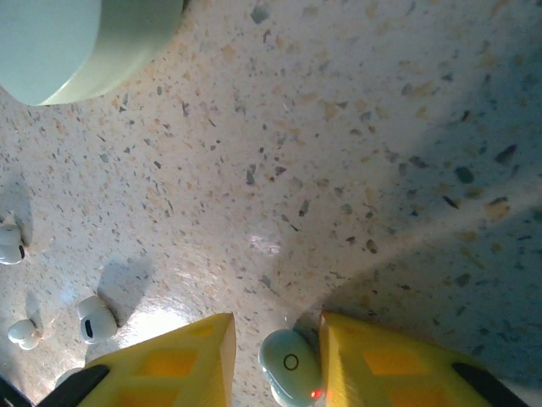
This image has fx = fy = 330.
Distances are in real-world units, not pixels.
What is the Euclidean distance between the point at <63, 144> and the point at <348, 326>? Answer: 12.2 cm
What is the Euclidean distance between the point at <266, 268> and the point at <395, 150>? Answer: 4.9 cm
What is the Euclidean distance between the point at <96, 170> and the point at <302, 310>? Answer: 8.9 cm
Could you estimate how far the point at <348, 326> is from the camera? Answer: 8.0 cm
